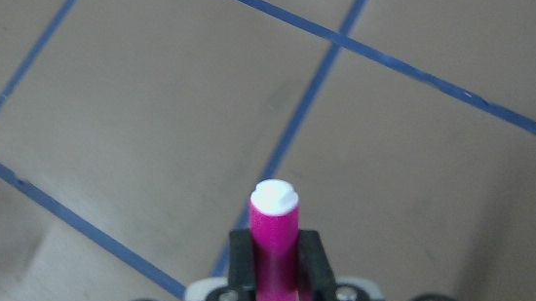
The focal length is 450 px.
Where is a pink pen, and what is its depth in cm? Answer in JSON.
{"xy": [274, 200], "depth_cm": 14.3}
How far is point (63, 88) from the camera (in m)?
0.404
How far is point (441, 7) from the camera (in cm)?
38.0
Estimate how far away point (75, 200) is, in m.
0.372
